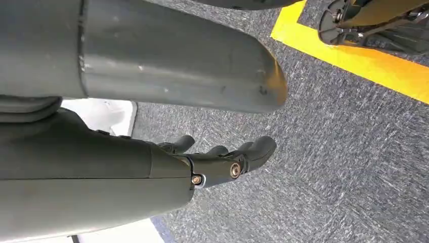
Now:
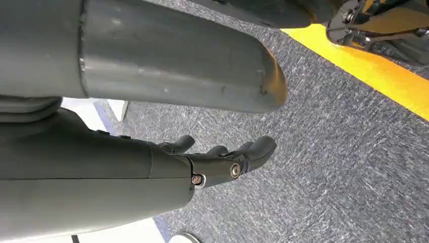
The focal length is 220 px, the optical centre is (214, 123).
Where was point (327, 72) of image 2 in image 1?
[325, 72]
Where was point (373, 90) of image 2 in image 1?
[375, 84]
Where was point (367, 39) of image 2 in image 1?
[360, 34]
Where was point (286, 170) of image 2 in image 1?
[298, 177]
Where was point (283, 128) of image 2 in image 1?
[289, 134]
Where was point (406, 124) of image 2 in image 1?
[415, 113]
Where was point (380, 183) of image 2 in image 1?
[398, 178]
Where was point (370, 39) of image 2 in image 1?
[362, 34]
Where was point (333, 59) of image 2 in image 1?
[329, 59]
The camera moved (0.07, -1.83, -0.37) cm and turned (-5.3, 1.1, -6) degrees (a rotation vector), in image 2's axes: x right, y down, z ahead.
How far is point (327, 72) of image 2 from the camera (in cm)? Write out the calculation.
Match in image 1: (325, 72)
Lens distortion: small
Corrected for the turn = (325, 72) rotated by (5.3, -1.1, 6) degrees = (328, 63)
Disparity in y = 63 - 72 = -9 px, too small to triangulate
Depth ~ 51.0 cm
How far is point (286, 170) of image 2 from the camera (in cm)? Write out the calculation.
Match in image 1: (298, 177)
Lens distortion: small
Corrected for the turn = (298, 177) rotated by (5.3, -1.1, 6) degrees = (287, 164)
Disparity in y = 164 - 170 = -6 px, too small to triangulate
Depth ~ 60.0 cm
